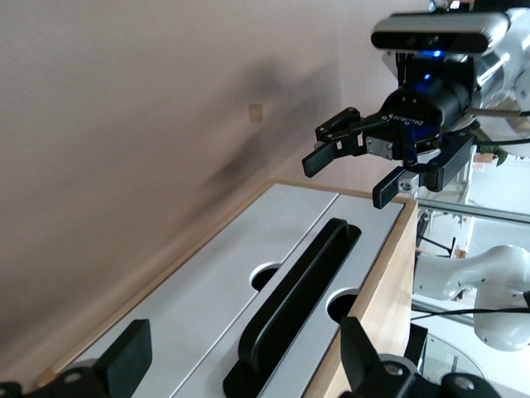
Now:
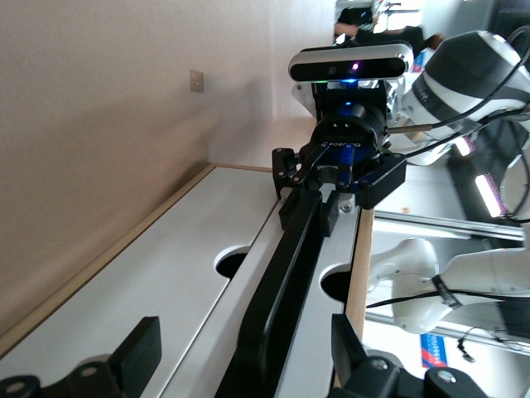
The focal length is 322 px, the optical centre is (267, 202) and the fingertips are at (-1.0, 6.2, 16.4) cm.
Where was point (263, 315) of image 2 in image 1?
[261, 325]
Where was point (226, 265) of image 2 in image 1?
[260, 279]
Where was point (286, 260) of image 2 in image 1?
[296, 277]
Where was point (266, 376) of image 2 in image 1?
[259, 373]
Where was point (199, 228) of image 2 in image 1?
[248, 243]
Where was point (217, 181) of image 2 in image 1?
[274, 197]
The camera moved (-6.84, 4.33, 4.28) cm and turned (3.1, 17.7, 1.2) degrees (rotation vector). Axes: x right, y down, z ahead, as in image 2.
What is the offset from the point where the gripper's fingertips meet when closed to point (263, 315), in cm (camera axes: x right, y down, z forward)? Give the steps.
In image 1: (261, 325)
Lens distortion: small
Without the rotation = (261, 325) rotated by (-3.1, -17.7, -1.2) degrees = (159, 354)
Parallax in x = 159 − 263 = -104 px
Pixels from centre = 159 − 267 = -108 px
Depth = (focal length × move right − pixels from centre × move ahead) / parallax = (322 × (-6.84) − (-108) × 4.28) / (-104) = (-2202.48 − (-462.24)) / (-104) = -1740.24 / (-104) = 16.7 cm
Right of the camera = (x − centre x) × depth / focal length = (263 − 267) × 16.7 / 322 = -0.2 cm
Down from the camera = (y − centre y) × depth / focal length = (315 − 202) × 16.7 / 322 = 5.9 cm
Offset = (right, down, depth) − fingertips = (-0.2, 5.9, 16.7) − (-1.0, 6.2, 16.4) = (0.8, -0.3, 0.3) cm
Would closing now pinch that exact spot? yes
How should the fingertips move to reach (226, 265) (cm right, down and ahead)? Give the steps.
In image 1: (260, 279)
Lens distortion: small
Without the rotation = (260, 279) rotated by (-3.1, -17.7, -1.2) degrees = (158, 304)
Parallax in x = 158 − 226 = -68 px
Pixels from centre = 158 − 267 = -109 px
Depth = (focal length × move right − pixels from centre × move ahead) / parallax = (322 × (-6.84) − (-109) × 4.28) / (-68) = (-2202.48 − (-466.52)) / (-68) = -1735.96 / (-68) = 25.5 cm
Right of the camera = (x − centre x) × depth / focal length = (226 − 267) × 25.5 / 322 = -3.2 cm
Down from the camera = (y − centre y) × depth / focal length = (265 − 202) × 25.5 / 322 = 5.0 cm
Offset = (right, down, depth) − fingertips = (-3.2, 5.0, 25.5) − (-1.0, 6.2, 16.4) = (-2.2, -1.2, 9.1) cm
Would closing now pinch that exact spot? no
